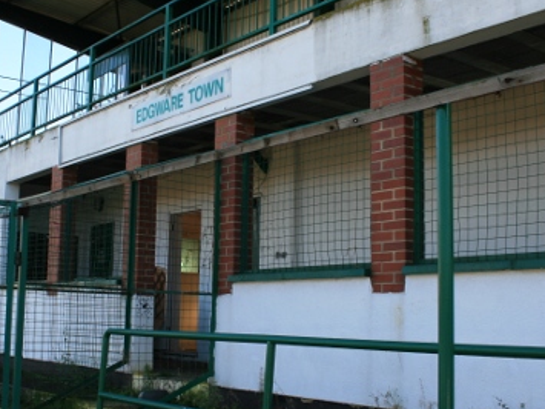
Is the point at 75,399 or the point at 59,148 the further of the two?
the point at 59,148

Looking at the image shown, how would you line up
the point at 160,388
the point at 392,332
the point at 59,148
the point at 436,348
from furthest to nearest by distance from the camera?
1. the point at 59,148
2. the point at 160,388
3. the point at 392,332
4. the point at 436,348

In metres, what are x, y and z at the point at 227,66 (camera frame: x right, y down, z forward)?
(-0.52, -1.61, 9.12)

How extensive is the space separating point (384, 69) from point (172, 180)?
5.20m

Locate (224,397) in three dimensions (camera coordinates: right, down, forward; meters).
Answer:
(-0.49, 1.98, 7.96)

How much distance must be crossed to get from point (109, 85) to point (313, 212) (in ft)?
17.8

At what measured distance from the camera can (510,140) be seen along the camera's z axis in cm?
775

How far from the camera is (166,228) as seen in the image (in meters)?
11.9

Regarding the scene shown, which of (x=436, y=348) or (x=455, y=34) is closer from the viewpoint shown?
(x=436, y=348)

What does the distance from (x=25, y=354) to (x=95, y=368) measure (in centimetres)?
110

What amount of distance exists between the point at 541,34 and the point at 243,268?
3.72 meters

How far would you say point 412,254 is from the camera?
6789mm

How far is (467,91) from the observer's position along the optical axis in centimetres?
317

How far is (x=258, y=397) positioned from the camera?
25.0 feet

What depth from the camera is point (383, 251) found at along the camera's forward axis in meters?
6.89

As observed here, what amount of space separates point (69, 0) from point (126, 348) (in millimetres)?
10211

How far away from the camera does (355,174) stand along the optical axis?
9.06 metres

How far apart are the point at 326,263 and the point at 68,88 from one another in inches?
259

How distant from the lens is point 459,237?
7.50 meters

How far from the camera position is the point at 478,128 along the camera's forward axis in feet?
25.8

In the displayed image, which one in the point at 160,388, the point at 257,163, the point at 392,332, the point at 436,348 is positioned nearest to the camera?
the point at 436,348

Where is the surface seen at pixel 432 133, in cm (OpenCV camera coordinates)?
(158, -71, 788)
